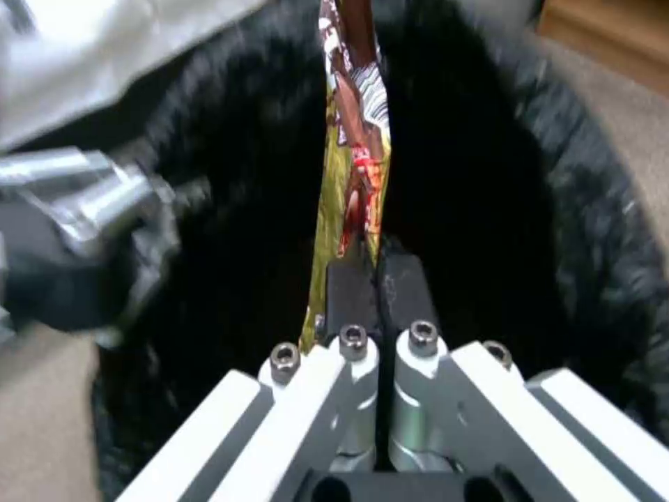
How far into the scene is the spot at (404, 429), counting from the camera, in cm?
9.3

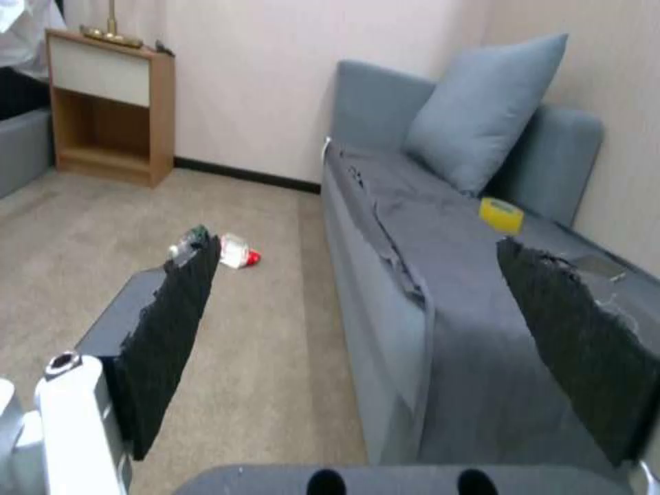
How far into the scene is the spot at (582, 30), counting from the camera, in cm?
121.5

